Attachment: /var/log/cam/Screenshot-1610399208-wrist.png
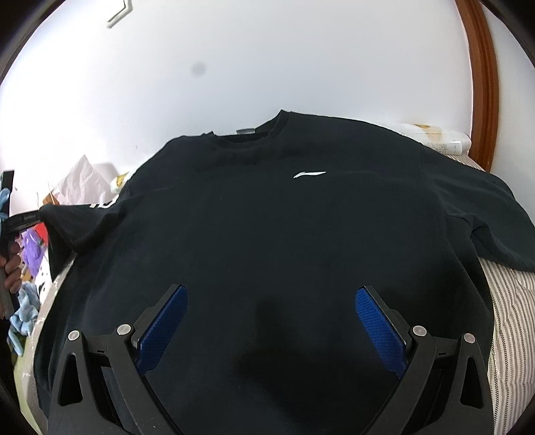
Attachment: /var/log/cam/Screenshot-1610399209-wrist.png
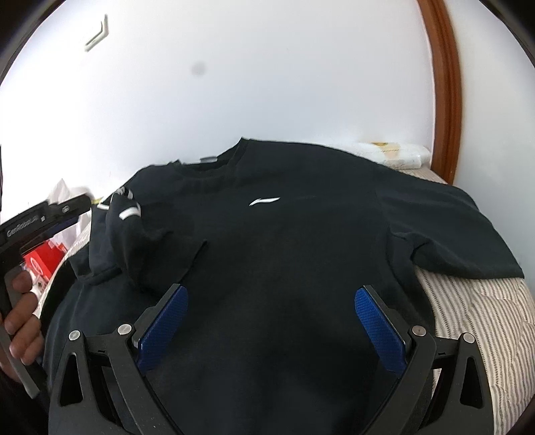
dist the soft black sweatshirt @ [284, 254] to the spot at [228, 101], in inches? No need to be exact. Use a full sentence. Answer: distance from the soft black sweatshirt @ [284, 254] to the spot at [228, 101] is roughly 13 inches
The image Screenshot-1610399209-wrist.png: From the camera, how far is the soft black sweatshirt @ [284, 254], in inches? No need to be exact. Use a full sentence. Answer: The soft black sweatshirt @ [284, 254] lies at roughly 9 inches from the camera.
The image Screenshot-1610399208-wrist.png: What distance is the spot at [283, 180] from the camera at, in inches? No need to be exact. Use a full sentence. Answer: Looking through the camera, the spot at [283, 180] is about 11 inches away.
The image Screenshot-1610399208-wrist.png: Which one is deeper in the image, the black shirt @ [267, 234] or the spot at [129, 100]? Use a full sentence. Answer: As for the spot at [129, 100] and the black shirt @ [267, 234], the farther away is the spot at [129, 100].
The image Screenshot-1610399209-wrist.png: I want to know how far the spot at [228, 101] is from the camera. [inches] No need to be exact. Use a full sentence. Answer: The distance between the camera and the spot at [228, 101] comes out to 14 inches.
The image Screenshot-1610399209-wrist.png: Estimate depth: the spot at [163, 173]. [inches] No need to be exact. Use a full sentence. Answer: Seen from the camera, the spot at [163, 173] lies at a depth of 15 inches.
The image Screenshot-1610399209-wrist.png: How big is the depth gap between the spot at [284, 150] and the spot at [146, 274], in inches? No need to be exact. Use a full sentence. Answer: The camera's distance to the spot at [284, 150] is greater than its distance to the spot at [146, 274] by 7 inches.
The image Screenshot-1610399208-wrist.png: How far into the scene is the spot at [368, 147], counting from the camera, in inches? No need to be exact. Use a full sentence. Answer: The distance between the camera and the spot at [368, 147] comes out to 11 inches.
